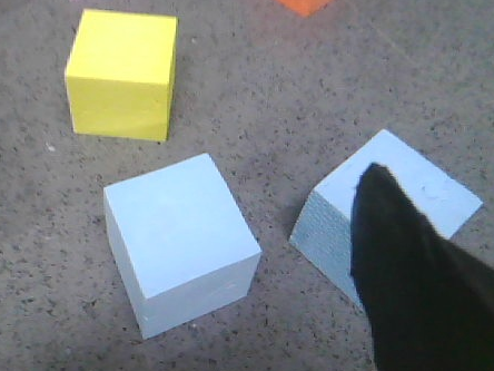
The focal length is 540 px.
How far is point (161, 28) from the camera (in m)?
0.347
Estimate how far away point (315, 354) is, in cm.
28.1
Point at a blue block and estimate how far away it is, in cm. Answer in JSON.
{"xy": [185, 247], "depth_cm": 25.1}
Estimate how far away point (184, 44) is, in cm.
42.3
